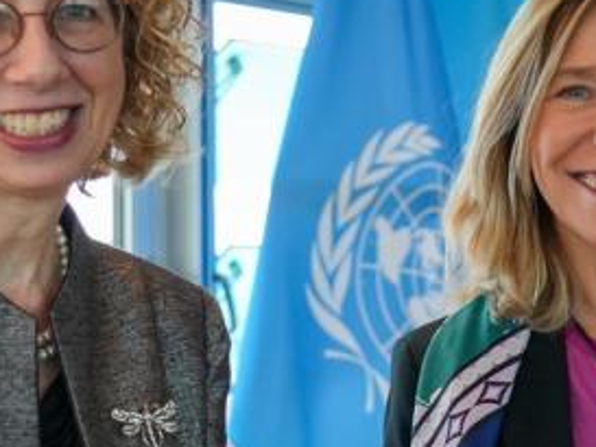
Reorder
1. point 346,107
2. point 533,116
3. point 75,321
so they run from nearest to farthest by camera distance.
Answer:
point 75,321 < point 533,116 < point 346,107

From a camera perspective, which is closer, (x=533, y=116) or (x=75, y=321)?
(x=75, y=321)

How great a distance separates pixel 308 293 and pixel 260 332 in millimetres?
132

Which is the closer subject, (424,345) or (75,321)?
(75,321)

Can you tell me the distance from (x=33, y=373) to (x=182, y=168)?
7.76ft

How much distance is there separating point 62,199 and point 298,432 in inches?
76.3

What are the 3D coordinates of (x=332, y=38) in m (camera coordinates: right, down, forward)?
(0.08, -0.41, 3.55)

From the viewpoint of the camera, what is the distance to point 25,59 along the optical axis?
4.54ft

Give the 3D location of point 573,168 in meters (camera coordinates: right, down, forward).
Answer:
(0.30, -0.06, 1.75)

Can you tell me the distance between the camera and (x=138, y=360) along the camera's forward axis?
1.49 m

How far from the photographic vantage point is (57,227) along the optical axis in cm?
155

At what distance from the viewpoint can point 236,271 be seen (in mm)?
4035

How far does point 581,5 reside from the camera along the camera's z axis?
69.3 inches

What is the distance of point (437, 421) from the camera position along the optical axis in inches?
68.8

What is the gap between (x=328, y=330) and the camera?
11.2 feet

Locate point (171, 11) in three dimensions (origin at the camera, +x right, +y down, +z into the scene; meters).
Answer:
(-0.12, -0.20, 1.55)

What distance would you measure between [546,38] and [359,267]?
1.70m

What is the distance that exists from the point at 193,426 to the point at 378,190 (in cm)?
200

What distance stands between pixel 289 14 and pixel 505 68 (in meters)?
2.43

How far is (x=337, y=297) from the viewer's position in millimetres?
3400

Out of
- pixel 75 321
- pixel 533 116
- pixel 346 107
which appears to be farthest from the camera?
pixel 346 107

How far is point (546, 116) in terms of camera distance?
177cm
